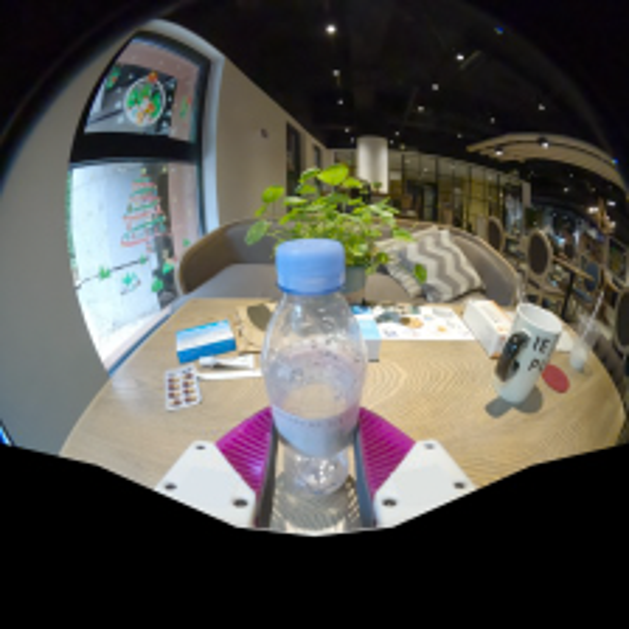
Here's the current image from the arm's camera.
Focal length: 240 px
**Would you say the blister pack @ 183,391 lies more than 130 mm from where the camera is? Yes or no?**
yes

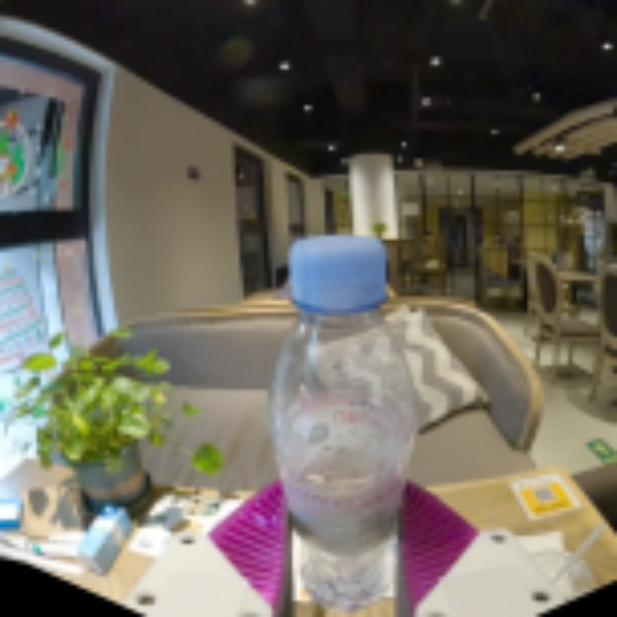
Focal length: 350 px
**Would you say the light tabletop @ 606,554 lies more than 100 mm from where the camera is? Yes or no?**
yes

